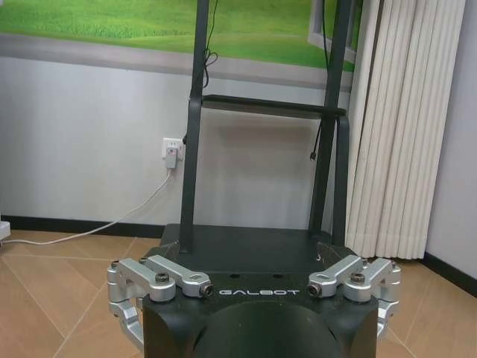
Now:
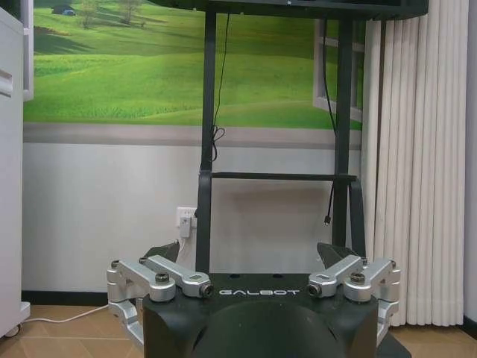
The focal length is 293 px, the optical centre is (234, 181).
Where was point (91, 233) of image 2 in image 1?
[72, 160]
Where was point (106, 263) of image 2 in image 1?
[89, 190]
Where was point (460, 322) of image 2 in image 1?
[421, 256]
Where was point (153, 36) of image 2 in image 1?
out of view
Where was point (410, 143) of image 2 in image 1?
[399, 85]
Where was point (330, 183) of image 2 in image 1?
[318, 121]
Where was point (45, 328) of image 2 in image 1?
[27, 248]
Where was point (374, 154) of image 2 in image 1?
[364, 94]
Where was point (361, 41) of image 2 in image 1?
out of view
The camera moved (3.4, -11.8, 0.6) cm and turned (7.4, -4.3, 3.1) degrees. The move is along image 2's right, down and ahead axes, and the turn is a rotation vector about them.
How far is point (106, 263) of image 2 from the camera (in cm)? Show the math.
Match in image 1: (89, 190)
Lens distortion: small
With the camera's turn undone = (89, 190) rotated by (-7.4, 4.3, -3.1) degrees = (115, 234)
Parallax in y = 234 - 263 = -29 px
Pixels from centre = 234 - 181 = 53 px
Depth = (focal length * move down - pixels from centre * move ahead) / parallax = (293 * (-11.8) - 53 * 0.6) / (-29) = (-3457.4 - 31.8) / (-29) = -3489.2 / (-29) = 120.3 cm
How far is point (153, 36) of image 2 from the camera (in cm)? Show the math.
Match in image 1: out of view, so can't triangulate
Depth by eye ≈ 120.6 cm
